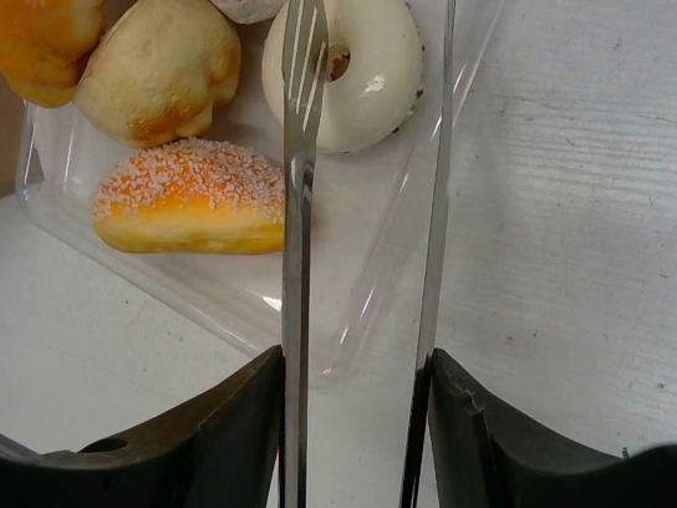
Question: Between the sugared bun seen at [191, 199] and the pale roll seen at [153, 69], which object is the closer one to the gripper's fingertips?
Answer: sugared bun

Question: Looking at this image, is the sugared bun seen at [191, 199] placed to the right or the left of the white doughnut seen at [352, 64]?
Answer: left

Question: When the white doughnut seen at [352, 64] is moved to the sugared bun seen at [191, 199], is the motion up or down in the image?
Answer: down

